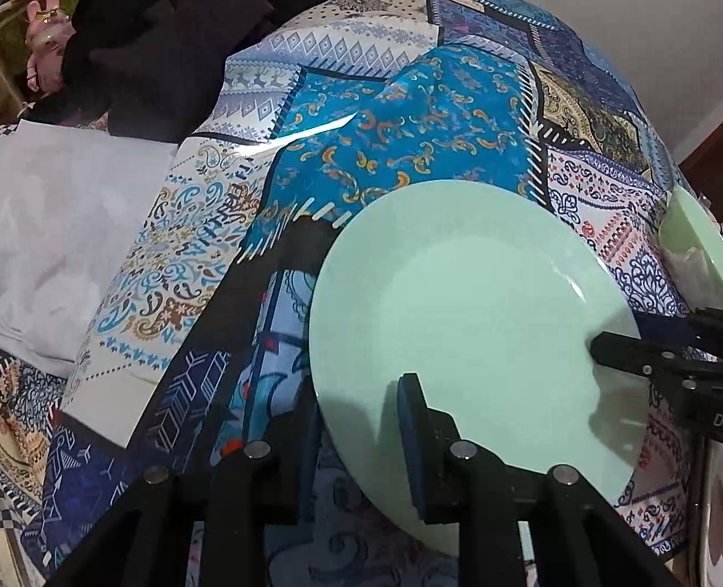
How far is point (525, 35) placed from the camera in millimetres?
410

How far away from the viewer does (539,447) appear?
11.6 centimetres

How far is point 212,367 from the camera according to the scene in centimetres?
14.0

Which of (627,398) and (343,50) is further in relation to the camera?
(343,50)

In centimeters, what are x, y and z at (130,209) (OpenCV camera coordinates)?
(-21.7, -8.0, 26.0)

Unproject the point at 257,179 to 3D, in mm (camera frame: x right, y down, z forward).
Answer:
(-77, -84, 234)

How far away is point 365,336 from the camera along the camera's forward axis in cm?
12.3

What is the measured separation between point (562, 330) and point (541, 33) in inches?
23.66

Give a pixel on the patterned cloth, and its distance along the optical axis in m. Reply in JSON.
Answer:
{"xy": [407, 109], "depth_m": 0.207}

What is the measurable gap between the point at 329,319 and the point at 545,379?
9.8 centimetres

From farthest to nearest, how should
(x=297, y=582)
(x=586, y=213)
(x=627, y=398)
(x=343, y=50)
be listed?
(x=343, y=50) → (x=586, y=213) → (x=627, y=398) → (x=297, y=582)

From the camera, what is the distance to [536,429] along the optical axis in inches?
4.71

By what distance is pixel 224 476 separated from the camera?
0.063 meters

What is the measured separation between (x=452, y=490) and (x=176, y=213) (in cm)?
26.8

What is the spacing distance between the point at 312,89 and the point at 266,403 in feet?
1.031

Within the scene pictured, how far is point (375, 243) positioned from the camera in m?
0.139

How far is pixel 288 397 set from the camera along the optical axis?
111 mm

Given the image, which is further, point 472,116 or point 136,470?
point 472,116
